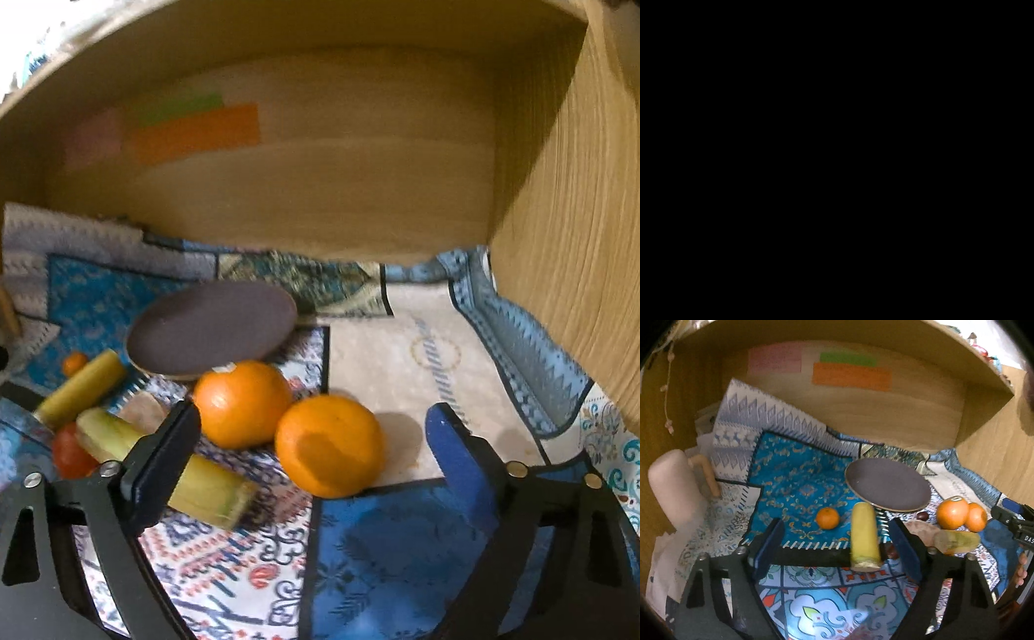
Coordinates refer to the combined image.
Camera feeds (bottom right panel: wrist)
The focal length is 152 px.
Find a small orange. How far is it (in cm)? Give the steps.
Position in the image: (827, 518)
Endpoints: (821, 509), (834, 528)
Apparent span = √((834 − 821)² + (528 − 509)²) = 23 px
Actual span ≈ 3.4 cm
Depth = focal length × actual span / apparent span = 152 × 3.4 / 23 = 22.5 cm
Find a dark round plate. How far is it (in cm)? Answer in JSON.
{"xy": [887, 486], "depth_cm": 31.2}
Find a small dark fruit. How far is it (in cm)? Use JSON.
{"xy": [922, 516], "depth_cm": 23.3}
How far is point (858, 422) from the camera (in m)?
0.388
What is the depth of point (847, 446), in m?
0.396
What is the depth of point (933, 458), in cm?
42.1
